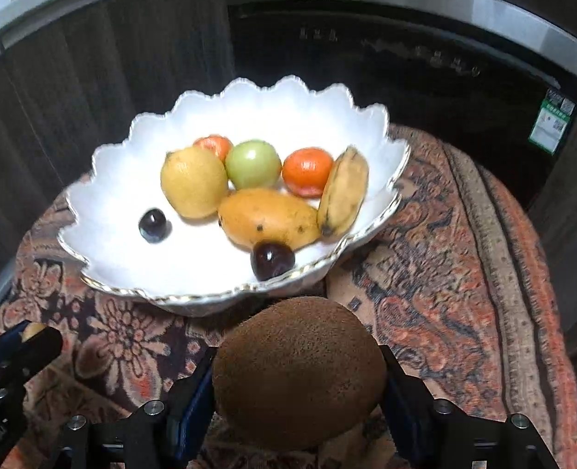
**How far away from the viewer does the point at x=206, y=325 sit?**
Roughly 18.1 centimetres.

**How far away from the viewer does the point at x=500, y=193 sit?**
Roughly 25.7 centimetres.

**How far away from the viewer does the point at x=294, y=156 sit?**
Roughly 23.4 centimetres.

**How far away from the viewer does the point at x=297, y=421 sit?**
Roughly 7.0 centimetres.

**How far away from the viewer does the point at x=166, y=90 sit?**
Roughly 47.1 centimetres.

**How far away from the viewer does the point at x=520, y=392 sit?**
Roughly 12.2 centimetres.

